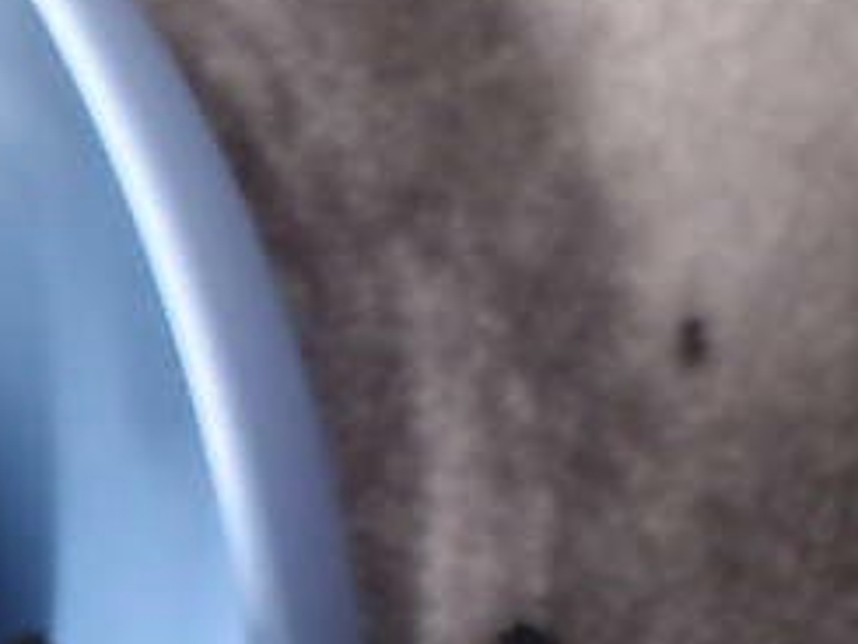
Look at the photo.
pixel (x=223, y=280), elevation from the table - 0.02 metres
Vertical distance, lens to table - 0.10 metres
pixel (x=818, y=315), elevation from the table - 0.00 metres
